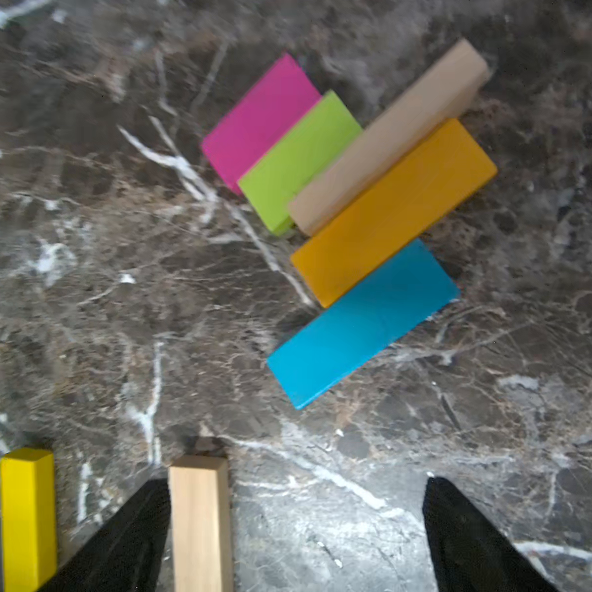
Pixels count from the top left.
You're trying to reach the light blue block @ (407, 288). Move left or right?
right
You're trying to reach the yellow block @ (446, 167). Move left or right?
right
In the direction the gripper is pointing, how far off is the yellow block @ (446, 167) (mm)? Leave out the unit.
90
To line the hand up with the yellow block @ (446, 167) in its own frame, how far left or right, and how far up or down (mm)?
right 65, up 73
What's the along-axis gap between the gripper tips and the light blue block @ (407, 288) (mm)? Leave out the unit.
74
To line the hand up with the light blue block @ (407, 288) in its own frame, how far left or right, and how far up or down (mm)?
right 50, up 27
